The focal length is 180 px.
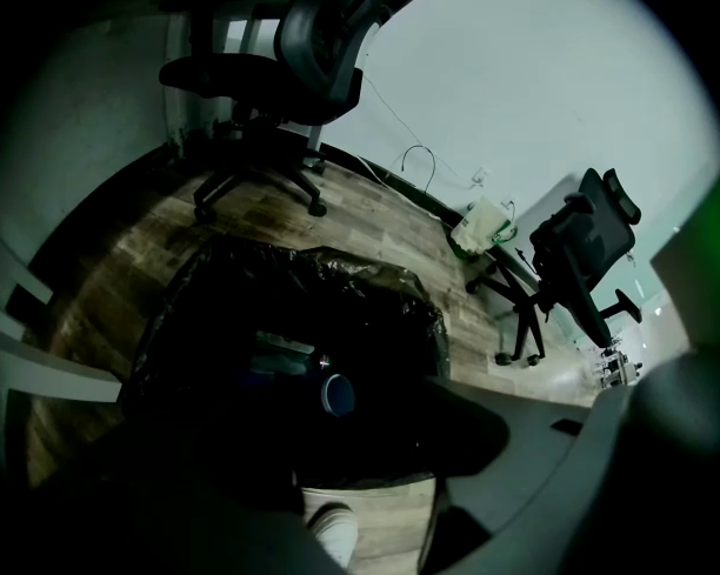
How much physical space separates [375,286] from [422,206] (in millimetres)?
1055

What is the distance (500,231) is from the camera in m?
0.705

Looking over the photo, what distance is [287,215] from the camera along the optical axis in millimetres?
581

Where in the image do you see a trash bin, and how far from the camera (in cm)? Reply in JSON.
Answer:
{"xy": [377, 279], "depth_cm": 17.9}

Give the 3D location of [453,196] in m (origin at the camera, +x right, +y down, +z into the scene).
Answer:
(0.564, -0.549, 0.939)

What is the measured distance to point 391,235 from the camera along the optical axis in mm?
748

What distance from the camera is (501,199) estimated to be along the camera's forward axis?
85.0 centimetres

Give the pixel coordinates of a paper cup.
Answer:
(337,394)

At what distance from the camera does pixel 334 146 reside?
0.838m

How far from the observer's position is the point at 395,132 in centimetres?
72.8

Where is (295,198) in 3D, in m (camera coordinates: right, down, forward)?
(-0.255, -0.358, 0.645)

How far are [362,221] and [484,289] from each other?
736mm

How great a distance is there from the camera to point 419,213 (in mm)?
978

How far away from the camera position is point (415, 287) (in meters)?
0.186

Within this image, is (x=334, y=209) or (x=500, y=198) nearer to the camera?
(x=334, y=209)

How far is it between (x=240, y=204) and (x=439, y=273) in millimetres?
840

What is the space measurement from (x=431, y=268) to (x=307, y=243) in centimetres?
51.9

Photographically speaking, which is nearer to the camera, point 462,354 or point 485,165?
point 462,354

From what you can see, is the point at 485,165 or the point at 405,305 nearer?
the point at 405,305
